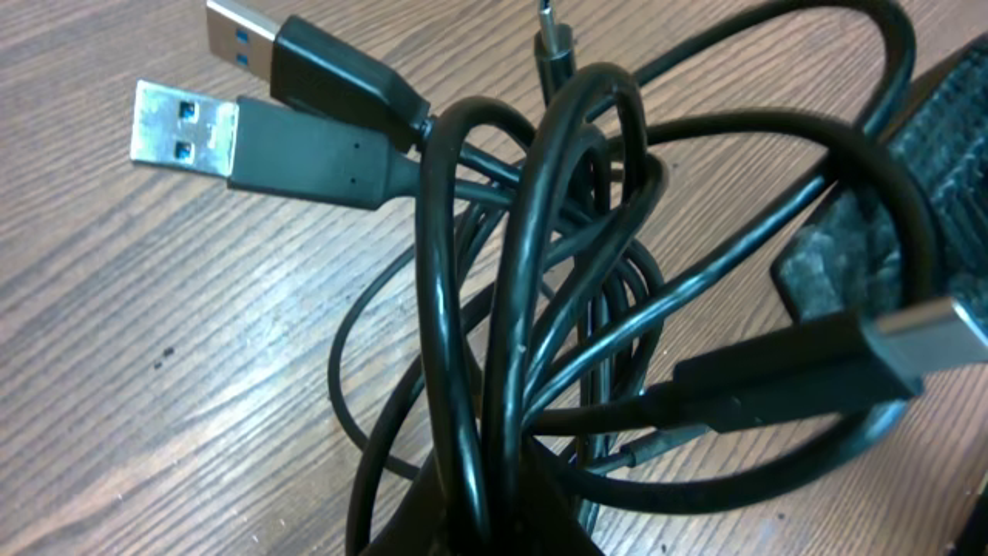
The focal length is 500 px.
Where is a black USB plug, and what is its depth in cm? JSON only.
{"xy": [286, 153], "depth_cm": 8.6}
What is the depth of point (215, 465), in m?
0.233
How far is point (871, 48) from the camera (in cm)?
44.4
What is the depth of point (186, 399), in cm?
23.7
